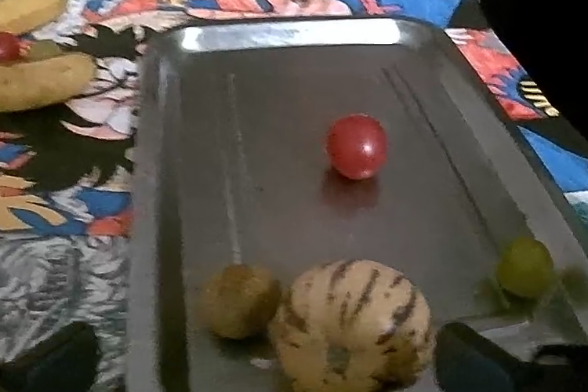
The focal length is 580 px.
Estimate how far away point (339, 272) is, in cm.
18.1
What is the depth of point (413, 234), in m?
0.27
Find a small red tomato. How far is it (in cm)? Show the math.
Location: (354, 138)
Edge pixels: (356, 114), (356, 179)
Size in pixels = 179 − 114 = 65 px
Real size ≈ 3.3 cm
Depth = focal length × real size / size in pixels = 580 × 3.3 / 65 = 29.4 cm
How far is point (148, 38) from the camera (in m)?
0.41
